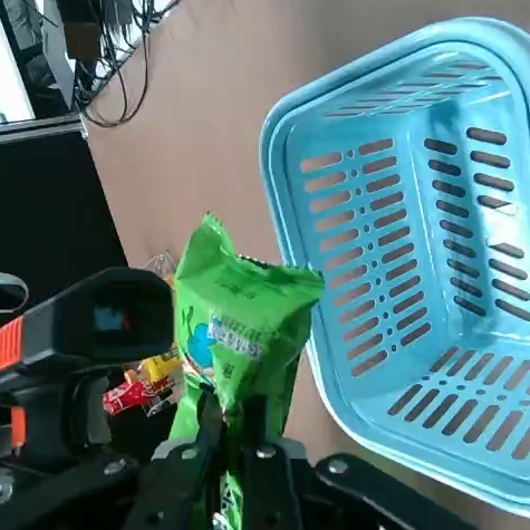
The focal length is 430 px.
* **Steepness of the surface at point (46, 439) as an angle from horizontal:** 42 deg
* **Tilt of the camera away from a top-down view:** 57 deg
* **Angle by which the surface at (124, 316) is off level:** 89 deg
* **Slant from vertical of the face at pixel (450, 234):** 88 deg
